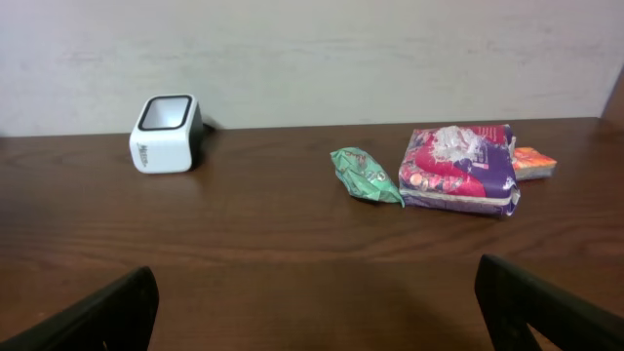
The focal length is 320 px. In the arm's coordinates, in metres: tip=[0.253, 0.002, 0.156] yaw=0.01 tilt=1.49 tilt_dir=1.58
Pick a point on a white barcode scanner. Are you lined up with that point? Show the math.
White barcode scanner: at (168, 132)
Going straight down, the gripper lands: below the picture
Error right in the picture: about -0.209 m
Error up in the picture: about 0.358 m
Picture right, in the arm's axes = (cos(yaw), sin(yaw)) = (cos(0.01), sin(0.01)) = (1.000, 0.010)
Picture up, in the arm's axes = (-sin(yaw), cos(yaw)) = (-0.010, 1.000)
Move = error right * picture right + error up * picture up = -0.209 * (1.000, 0.010) + 0.358 * (-0.010, 1.000) = (-0.213, 0.356) m
Target = tip + move = (0.253, 0.002) + (-0.213, 0.356) = (0.040, 0.358) m
Length of the move = sqrt((-0.213)^2 + 0.356^2) = 0.415 m
Lined up (within 0.02 m)? 0.415 >= 0.02, so no
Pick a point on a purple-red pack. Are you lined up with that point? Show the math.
Purple-red pack: at (455, 172)
Going straight down, the gripper lands: below the picture
Error right in the picture: about 0.160 m
Error up in the picture: about 0.248 m
Picture right, in the arm's axes = (cos(yaw), sin(yaw)) = (cos(0.01), sin(0.01)) = (1.000, 0.010)
Picture up, in the arm's axes = (-sin(yaw), cos(yaw)) = (-0.010, 1.000)
Move = error right * picture right + error up * picture up = 0.160 * (1.000, 0.010) + 0.248 * (-0.010, 1.000) = (0.158, 0.250) m
Target = tip + move = (0.253, 0.002) + (0.158, 0.250) = (0.411, 0.252) m
Length of the move = sqrt(0.158^2 + 0.250^2) = 0.296 m
Lined up (within 0.02 m)? 0.296 >= 0.02, so no
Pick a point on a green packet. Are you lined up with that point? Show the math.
Green packet: at (363, 175)
Going straight down, the gripper lands: below the picture
Error right in the picture: about 0.060 m
Error up in the picture: about 0.277 m
Picture right, in the arm's axes = (cos(yaw), sin(yaw)) = (cos(0.01), sin(0.01)) = (1.000, 0.010)
Picture up, in the arm's axes = (-sin(yaw), cos(yaw)) = (-0.010, 1.000)
Move = error right * picture right + error up * picture up = 0.060 * (1.000, 0.010) + 0.277 * (-0.010, 1.000) = (0.057, 0.278) m
Target = tip + move = (0.253, 0.002) + (0.057, 0.278) = (0.310, 0.280) m
Length of the move = sqrt(0.057^2 + 0.278^2) = 0.284 m
Lined up (within 0.02 m)? 0.284 >= 0.02, so no
